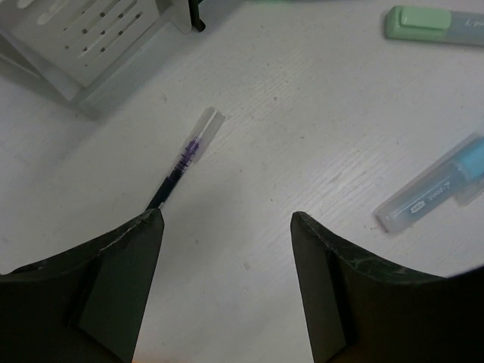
Question: What is the remaining forward travel for the fingers to reach the purple pen at (185, 157)? A rough figure will do.
Answer: 8 cm

Question: How big is the sideways gap from the hand to the purple pen at (185, 157), and which way? A rough figure will do.
Answer: 4 cm left

